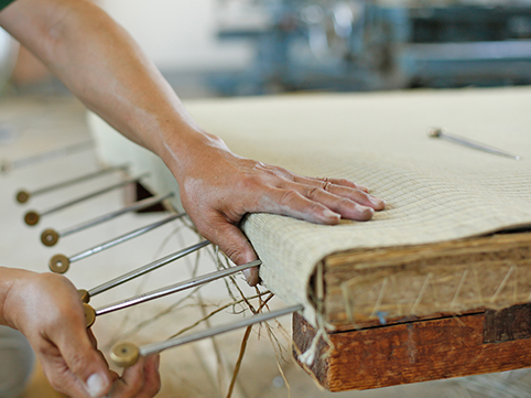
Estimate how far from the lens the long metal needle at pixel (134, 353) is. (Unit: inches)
roughly 25.1 inches
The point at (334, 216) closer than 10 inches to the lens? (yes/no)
no
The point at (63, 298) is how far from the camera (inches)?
roughly 26.5 inches
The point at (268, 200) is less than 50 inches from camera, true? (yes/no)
yes
